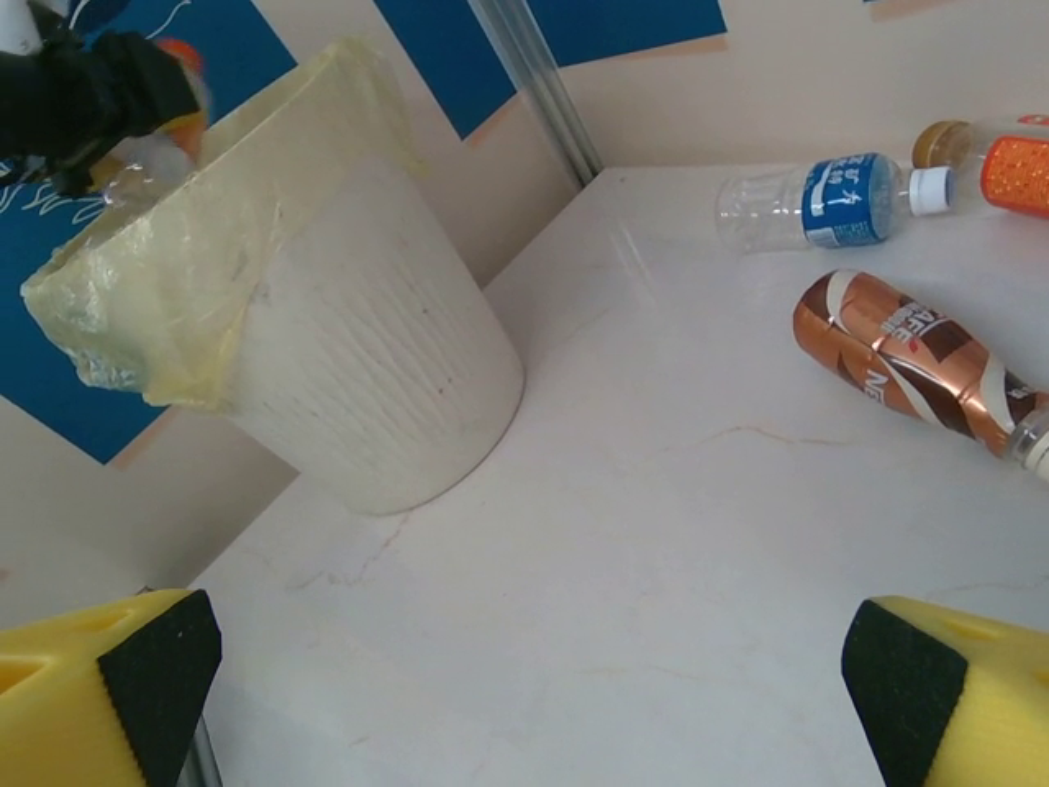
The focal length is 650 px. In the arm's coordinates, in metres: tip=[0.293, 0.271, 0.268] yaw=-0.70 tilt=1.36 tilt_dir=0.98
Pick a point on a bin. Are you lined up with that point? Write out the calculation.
Bin: at (361, 361)
Spot straight below the gripper: below the image
Gap right in the image ≈ -0.190 m
Gap up in the image ≈ 0.307 m
Image right, in the arm's axes = (cos(yaw), sin(yaw)) = (cos(-0.70), sin(-0.70)) = (0.765, -0.644)
Image up, in the arm's axes = (-sin(yaw), cos(yaw)) = (0.644, 0.765)
Move = gap right × image right + gap up × image up = -0.190 × (0.765, -0.644) + 0.307 × (0.644, 0.765) = (0.052, 0.357) m
Target = tip + move = (0.293, 0.271) + (0.052, 0.357) = (0.345, 0.628) m
Length of the move = √(0.052² + 0.357²) = 0.361 m
Lined up (within 0.02 m)? 0.361 ≥ 0.02, so no
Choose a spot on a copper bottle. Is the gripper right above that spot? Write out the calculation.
Copper bottle: at (910, 353)
Spot straight below the gripper: below the image
Gap right in the image ≈ 0.122 m
Gap up in the image ≈ 0.223 m
Image right, in the arm's axes = (cos(yaw), sin(yaw)) = (cos(-0.70), sin(-0.70)) = (0.765, -0.644)
Image up, in the arm's axes = (-sin(yaw), cos(yaw)) = (0.644, 0.765)
Move = gap right × image right + gap up × image up = 0.122 × (0.765, -0.644) + 0.223 × (0.644, 0.765) = (0.237, 0.092) m
Target = tip + move = (0.293, 0.271) + (0.237, 0.092) = (0.530, 0.363) m
Length of the move = √(0.237² + 0.092²) = 0.254 m
Lined up (within 0.02 m)? 0.254 ≥ 0.02, so no
